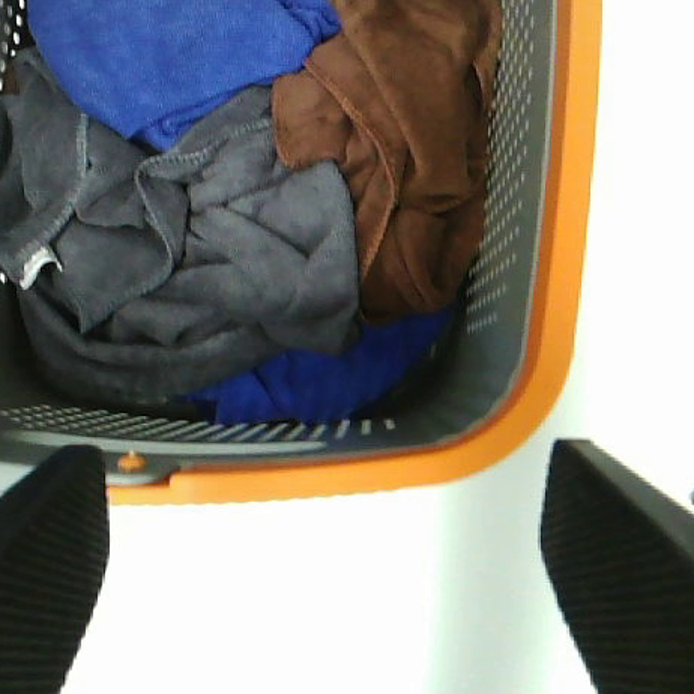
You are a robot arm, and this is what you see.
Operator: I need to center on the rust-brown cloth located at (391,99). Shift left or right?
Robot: The answer is right.
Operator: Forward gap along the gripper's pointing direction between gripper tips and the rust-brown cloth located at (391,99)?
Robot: 9.7 in from the fingertips.
